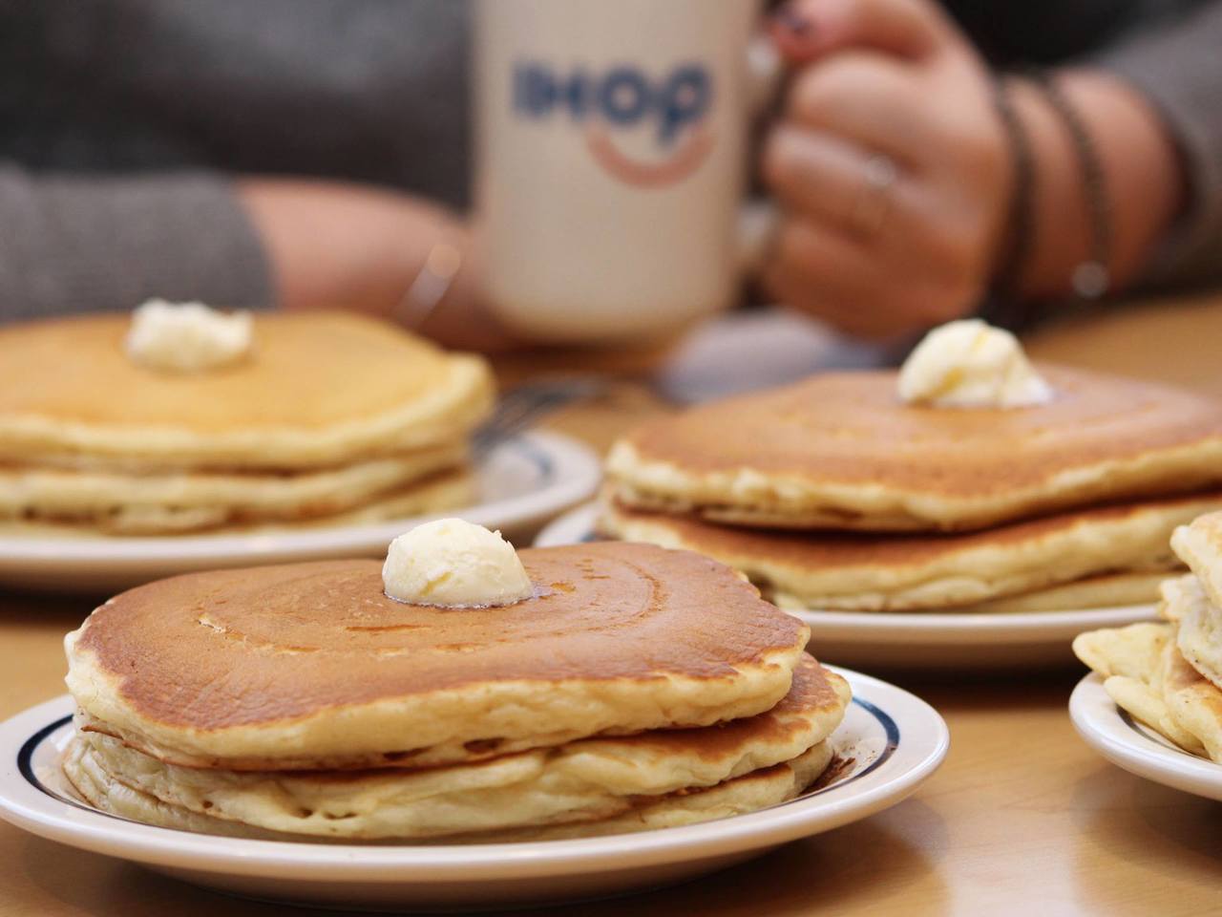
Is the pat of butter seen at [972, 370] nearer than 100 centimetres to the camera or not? Yes
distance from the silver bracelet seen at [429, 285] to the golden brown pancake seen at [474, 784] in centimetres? Approx. 52.6 centimetres
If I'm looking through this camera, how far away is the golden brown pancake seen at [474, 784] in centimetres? Approx. 39.6 centimetres
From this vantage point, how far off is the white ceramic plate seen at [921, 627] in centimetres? Approx. 49.1 centimetres
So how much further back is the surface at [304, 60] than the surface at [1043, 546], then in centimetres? Approx. 44.6 centimetres
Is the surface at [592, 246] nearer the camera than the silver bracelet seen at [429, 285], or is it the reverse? The surface at [592, 246]
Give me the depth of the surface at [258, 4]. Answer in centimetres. Approx. 94.4 centimetres
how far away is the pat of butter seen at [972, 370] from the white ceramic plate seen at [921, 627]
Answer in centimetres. Approx. 8.7 centimetres
